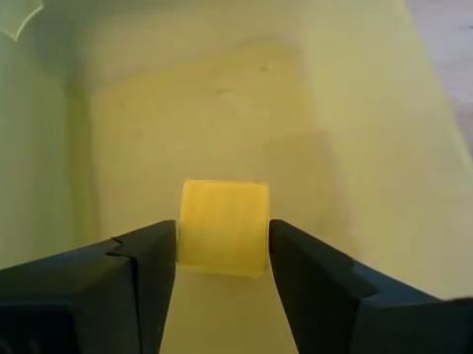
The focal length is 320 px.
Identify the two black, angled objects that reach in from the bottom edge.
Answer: Gripper fingers
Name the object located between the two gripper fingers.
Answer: It is a yellow cube.
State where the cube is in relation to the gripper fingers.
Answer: Between the two fingers
